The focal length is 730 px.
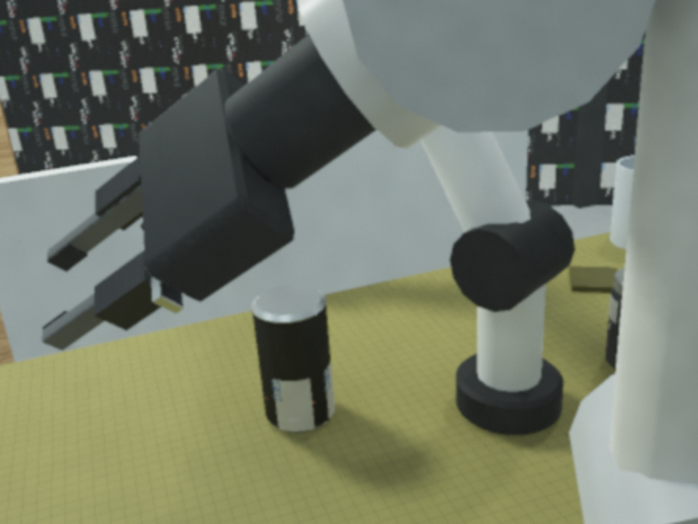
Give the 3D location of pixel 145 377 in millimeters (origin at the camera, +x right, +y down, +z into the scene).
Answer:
(-216, 122, 762)

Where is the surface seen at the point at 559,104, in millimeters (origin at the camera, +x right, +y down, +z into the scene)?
(75, -56, 265)

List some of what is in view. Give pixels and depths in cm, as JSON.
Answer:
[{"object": "tile", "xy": [592, 278], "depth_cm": 89.3}, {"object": "can", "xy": [294, 356], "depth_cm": 62.7}]

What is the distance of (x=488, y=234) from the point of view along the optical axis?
58.3 cm

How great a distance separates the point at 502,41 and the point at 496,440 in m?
0.455

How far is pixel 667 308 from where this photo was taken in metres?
0.312

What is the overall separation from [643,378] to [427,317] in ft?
1.675

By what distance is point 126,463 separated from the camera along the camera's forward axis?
2.092 feet

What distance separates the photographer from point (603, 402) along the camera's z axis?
1.368 feet

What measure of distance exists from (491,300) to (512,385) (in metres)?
0.089

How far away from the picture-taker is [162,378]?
29.81 inches

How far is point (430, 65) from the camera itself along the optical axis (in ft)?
0.874

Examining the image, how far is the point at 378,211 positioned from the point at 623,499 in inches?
37.49

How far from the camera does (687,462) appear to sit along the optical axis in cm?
33.1

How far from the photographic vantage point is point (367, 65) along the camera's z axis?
270mm
